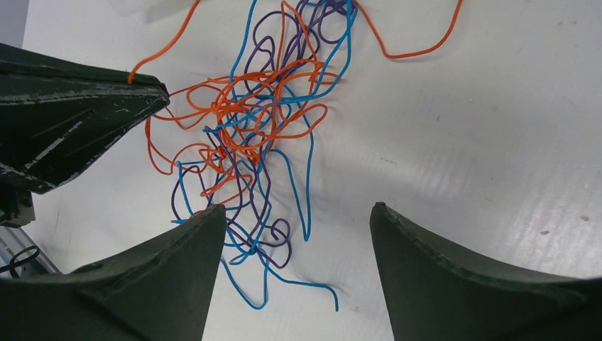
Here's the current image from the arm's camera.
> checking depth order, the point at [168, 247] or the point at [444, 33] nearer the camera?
The point at [168, 247].
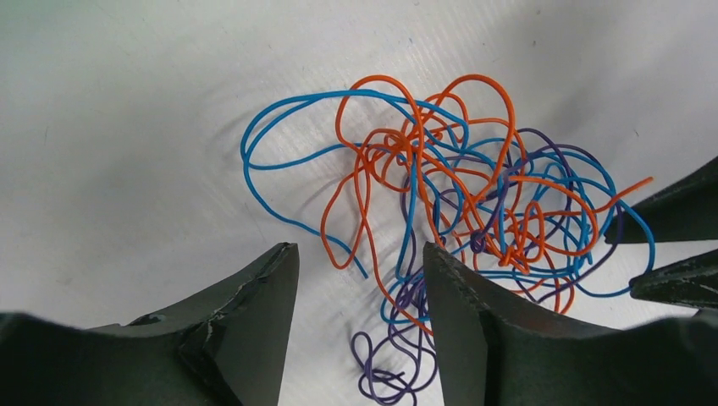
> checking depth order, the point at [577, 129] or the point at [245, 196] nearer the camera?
The point at [245, 196].
